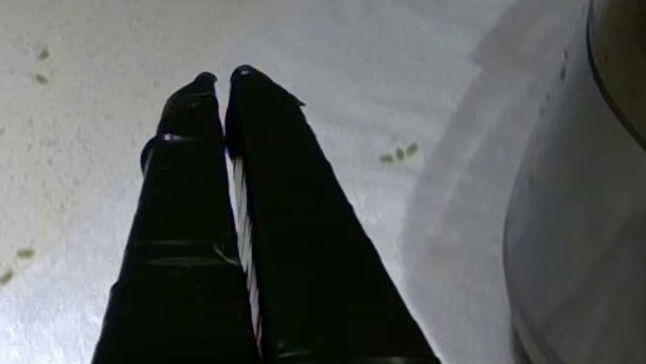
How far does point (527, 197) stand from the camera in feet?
0.993

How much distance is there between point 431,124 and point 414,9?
10.3 cm

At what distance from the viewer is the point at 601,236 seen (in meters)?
0.251

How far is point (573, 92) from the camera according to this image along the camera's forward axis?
0.877 ft

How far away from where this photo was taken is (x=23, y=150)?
1.371ft

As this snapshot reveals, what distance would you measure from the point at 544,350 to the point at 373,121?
0.629ft

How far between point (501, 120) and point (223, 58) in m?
0.161

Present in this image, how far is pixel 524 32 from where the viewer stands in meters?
0.517

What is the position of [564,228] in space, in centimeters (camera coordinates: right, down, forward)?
(7.2, 1.4, 27.0)

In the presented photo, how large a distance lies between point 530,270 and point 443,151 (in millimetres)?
154

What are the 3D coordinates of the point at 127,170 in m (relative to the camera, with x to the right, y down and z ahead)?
(-0.102, -0.005, 0.407)

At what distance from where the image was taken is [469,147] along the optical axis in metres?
0.447

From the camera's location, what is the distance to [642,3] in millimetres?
229

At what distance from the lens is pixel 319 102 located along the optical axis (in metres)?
0.462

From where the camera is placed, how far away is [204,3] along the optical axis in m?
0.524

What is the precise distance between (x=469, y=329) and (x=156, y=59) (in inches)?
9.47

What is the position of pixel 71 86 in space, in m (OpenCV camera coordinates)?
(-0.150, -0.056, 0.457)
